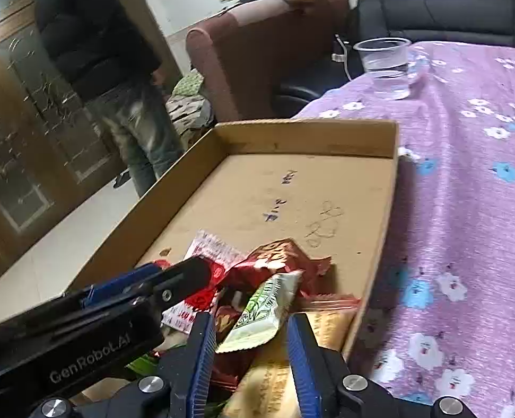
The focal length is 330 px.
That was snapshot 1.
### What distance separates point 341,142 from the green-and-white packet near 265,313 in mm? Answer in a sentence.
A straight line from point 341,142 to the green-and-white packet near 265,313 would be 212 millimetres long.

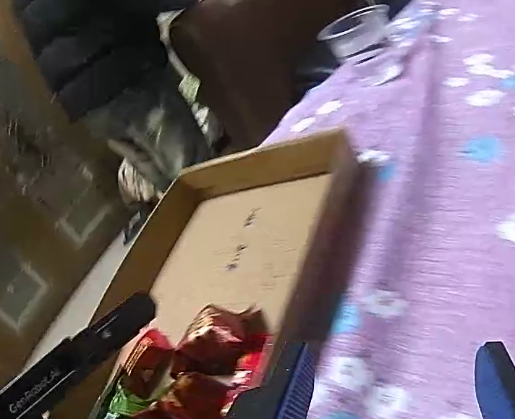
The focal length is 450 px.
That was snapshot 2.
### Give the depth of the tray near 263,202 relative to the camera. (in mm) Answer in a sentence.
From where the picture was taken, the tray near 263,202 is about 402 millimetres away.

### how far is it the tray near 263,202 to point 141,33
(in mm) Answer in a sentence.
The estimated distance from point 141,33 to the tray near 263,202 is 1028 millimetres.

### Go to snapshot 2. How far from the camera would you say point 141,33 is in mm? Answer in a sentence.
The camera is separated from point 141,33 by 1218 millimetres.

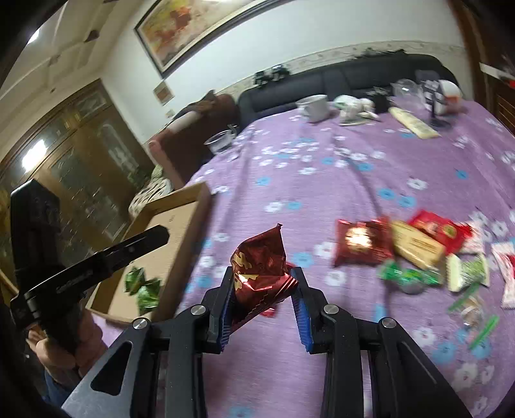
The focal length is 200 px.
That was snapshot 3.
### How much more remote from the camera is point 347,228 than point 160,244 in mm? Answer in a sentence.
Along the optical axis, point 347,228 is offset behind point 160,244 by 29 millimetres.

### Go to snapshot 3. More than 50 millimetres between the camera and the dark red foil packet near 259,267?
yes

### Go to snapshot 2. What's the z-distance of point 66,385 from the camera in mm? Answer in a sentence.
From the lens, point 66,385 is about 195 millimetres away.

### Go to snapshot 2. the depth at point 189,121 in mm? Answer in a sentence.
The distance from the camera to point 189,121 is 1377 millimetres.

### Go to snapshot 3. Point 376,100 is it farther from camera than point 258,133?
no

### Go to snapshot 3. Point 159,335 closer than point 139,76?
yes

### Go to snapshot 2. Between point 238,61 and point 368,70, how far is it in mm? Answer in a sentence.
The distance separating point 368,70 and point 238,61 is roughly 1004 millimetres.

